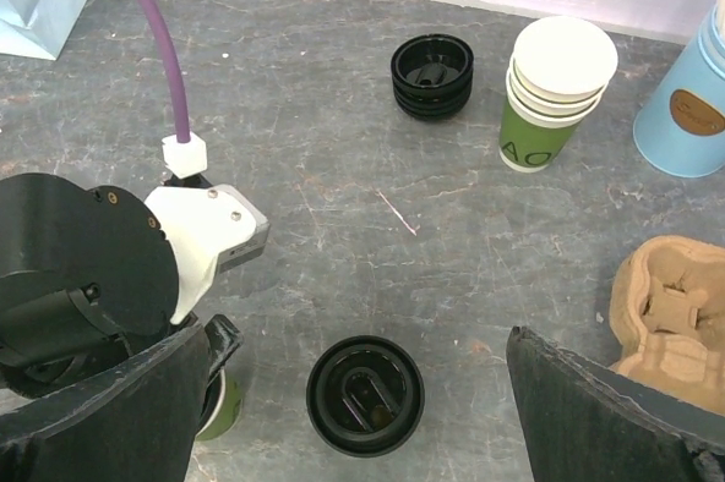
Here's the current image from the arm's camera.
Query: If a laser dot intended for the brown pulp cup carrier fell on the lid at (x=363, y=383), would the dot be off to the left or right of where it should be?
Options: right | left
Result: left
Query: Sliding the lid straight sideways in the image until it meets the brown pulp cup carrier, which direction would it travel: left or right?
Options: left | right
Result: right
